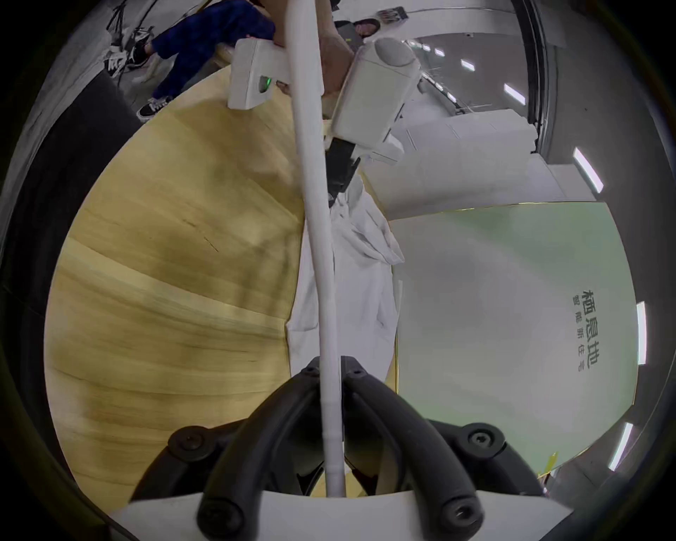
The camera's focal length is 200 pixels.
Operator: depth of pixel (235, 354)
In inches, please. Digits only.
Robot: 6
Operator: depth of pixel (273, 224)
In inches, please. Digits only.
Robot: 9
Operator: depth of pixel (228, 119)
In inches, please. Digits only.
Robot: 6
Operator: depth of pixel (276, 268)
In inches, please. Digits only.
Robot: 8
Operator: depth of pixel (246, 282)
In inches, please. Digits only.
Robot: 7
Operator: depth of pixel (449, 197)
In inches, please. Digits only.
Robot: 28
